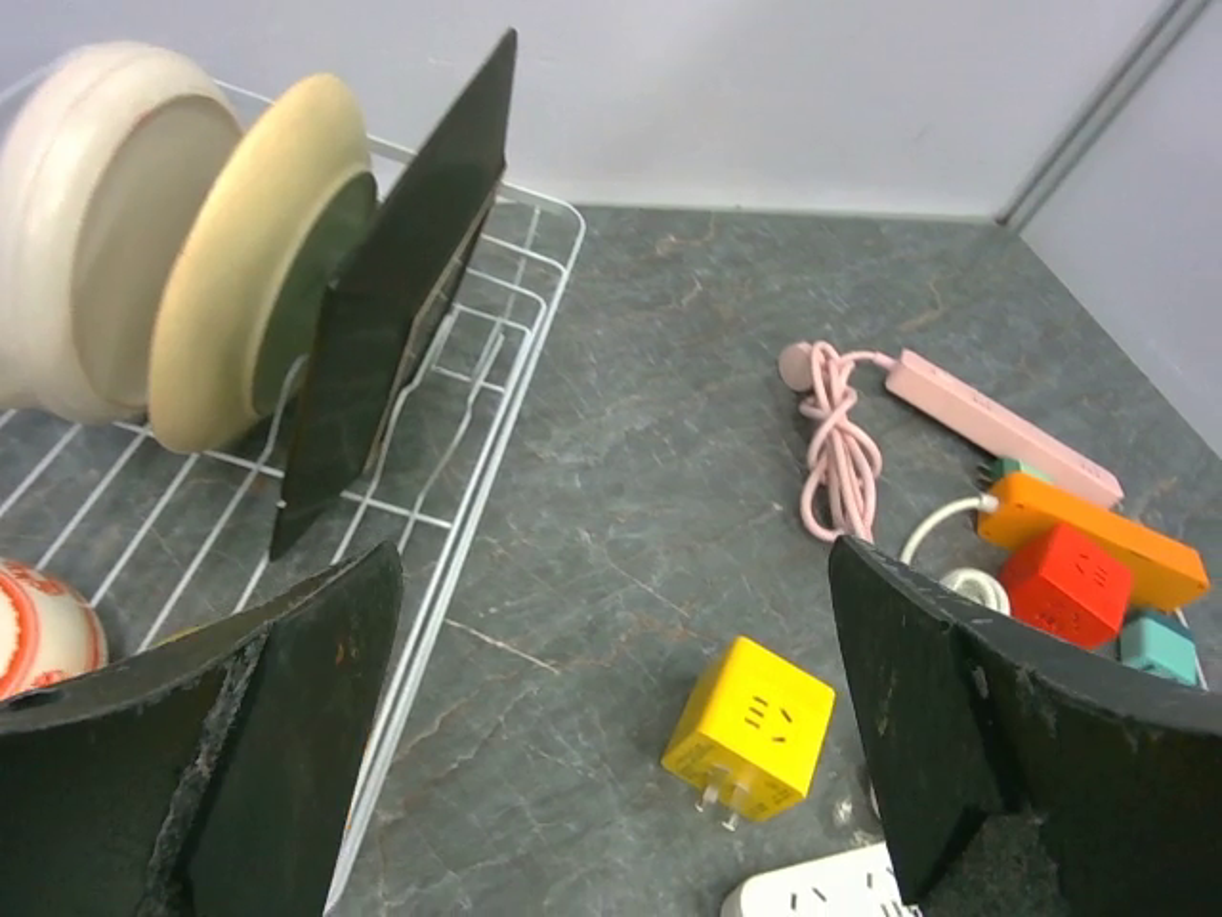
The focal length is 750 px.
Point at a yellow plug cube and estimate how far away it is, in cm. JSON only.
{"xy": [745, 746], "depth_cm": 34.8}
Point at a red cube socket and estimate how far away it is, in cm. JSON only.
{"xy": [1066, 587], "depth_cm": 47.0}
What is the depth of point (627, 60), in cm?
60.4
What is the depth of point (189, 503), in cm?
39.6
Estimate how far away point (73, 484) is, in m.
0.388
